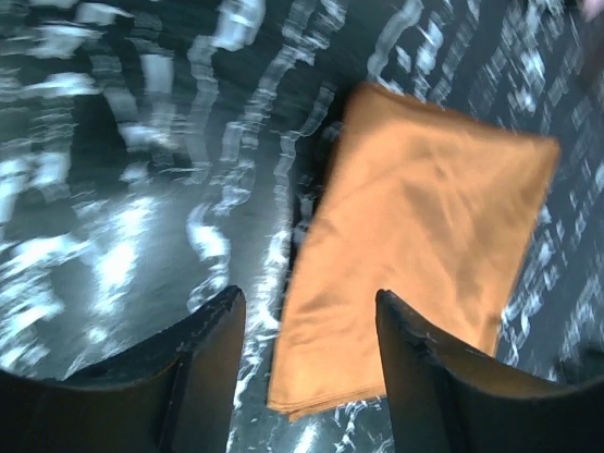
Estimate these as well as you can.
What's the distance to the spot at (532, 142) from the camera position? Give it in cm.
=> 33.9 centimetres
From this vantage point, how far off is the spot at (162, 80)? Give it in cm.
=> 21.0 centimetres
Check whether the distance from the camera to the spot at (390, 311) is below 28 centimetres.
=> yep
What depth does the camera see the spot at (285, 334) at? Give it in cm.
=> 29.5 centimetres
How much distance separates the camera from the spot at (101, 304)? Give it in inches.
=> 9.0 inches
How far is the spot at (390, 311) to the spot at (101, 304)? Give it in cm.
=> 16.7 centimetres
